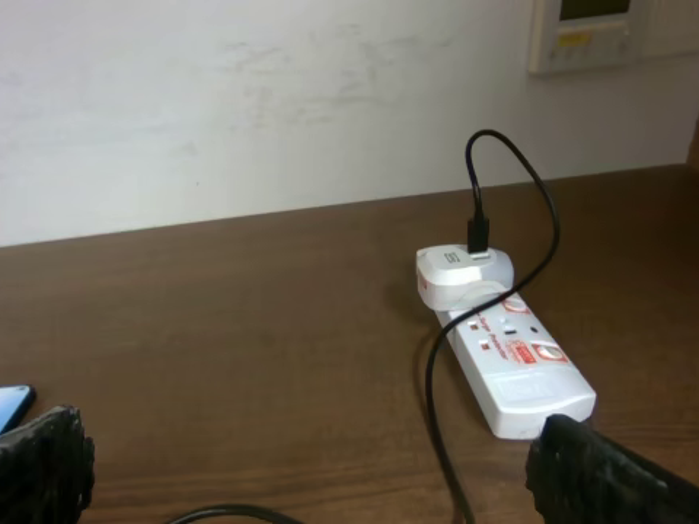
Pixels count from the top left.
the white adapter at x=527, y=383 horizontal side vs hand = Right
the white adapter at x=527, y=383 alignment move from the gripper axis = Right by 5.1in, then down by 4.6in
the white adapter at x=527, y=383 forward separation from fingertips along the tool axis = 6.3in
